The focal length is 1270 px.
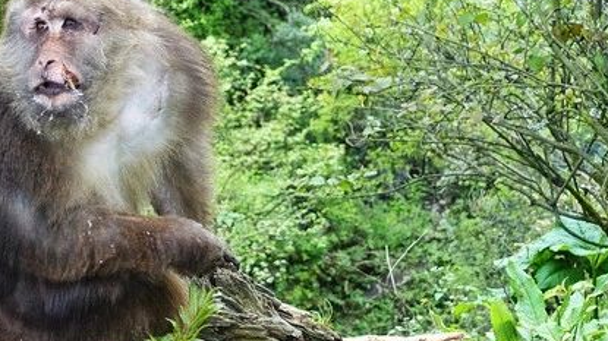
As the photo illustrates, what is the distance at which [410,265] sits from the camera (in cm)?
1749

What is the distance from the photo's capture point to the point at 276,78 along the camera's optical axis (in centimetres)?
1693

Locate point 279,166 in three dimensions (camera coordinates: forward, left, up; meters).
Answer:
(16.42, 0.32, 0.06)

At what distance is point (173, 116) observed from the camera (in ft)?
16.7

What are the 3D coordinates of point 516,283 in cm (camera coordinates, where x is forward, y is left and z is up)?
(683, -113, -60)

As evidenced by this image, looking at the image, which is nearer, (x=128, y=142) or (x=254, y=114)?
(x=128, y=142)

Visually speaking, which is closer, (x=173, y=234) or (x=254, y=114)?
(x=173, y=234)

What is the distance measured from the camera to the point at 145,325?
454cm

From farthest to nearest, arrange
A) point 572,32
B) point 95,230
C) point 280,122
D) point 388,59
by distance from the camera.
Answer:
point 280,122
point 388,59
point 572,32
point 95,230

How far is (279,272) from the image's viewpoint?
15326 mm

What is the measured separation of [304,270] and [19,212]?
41.3 ft

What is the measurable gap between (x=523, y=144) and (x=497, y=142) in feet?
1.10

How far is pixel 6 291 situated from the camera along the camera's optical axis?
4.57 meters

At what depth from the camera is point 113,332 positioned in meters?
4.49

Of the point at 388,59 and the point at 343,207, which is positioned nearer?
the point at 388,59

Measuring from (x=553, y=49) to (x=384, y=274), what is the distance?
10.9 metres

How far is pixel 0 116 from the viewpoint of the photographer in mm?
4560

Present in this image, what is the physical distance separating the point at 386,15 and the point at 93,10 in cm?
656

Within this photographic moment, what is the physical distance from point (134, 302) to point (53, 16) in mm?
1085

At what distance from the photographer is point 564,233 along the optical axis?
8556mm

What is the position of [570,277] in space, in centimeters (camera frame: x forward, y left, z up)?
(854, -178, -71)

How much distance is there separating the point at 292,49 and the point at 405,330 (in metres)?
8.09

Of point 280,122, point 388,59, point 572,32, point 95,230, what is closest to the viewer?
point 95,230
